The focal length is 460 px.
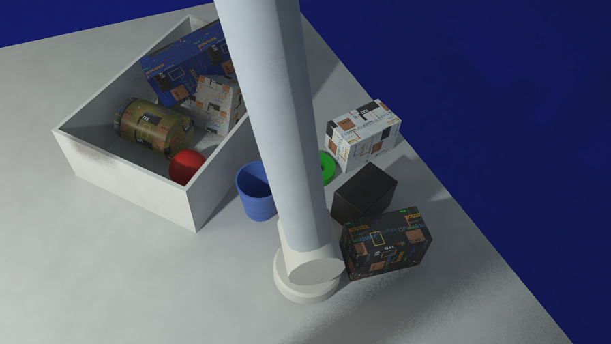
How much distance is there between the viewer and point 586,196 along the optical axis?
1.734 m

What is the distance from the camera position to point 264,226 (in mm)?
794

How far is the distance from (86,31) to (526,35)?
2113mm

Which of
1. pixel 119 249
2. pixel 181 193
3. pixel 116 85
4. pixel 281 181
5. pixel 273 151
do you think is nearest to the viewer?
pixel 273 151

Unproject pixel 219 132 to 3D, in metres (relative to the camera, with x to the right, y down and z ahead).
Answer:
(-0.166, -0.077, 0.885)

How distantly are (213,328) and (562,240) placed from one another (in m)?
1.386

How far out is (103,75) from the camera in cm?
101.0

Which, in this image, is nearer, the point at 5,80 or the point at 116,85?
the point at 116,85

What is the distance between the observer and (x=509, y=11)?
2.488m

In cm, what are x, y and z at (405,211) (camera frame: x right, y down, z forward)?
(15.7, 6.3, 72.6)

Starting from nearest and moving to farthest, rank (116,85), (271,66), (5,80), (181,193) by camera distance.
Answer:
(271,66) → (181,193) → (116,85) → (5,80)

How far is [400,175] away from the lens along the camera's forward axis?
88.1 cm

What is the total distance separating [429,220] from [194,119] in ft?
1.578

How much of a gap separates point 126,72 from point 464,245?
67.8cm

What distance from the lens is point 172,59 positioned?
81.9 cm

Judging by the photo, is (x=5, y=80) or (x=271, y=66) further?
(x=5, y=80)

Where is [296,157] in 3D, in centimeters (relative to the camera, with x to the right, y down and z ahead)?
(-0.8, -1.5, 45.8)

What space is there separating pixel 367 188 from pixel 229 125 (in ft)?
0.959

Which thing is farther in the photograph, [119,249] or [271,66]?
[119,249]

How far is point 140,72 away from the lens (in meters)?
0.885

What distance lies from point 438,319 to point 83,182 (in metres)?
0.651

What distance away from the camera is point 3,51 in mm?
1041

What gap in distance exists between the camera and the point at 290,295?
2.288 feet
